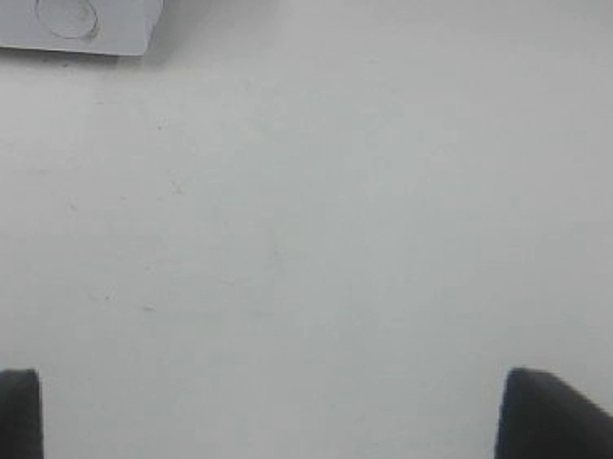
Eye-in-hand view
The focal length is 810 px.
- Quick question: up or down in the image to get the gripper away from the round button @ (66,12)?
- Down.
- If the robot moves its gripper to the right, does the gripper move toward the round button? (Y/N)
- N.
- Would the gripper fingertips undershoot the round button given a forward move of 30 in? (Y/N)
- N.
